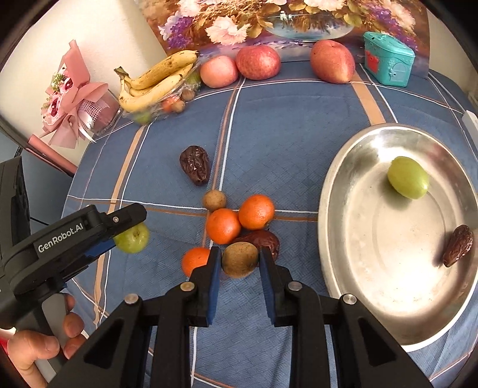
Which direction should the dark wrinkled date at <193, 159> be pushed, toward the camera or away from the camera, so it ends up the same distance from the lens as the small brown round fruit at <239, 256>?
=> toward the camera
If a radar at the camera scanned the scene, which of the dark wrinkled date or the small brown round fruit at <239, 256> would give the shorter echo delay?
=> the small brown round fruit
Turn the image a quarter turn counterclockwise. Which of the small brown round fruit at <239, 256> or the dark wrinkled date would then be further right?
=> the small brown round fruit
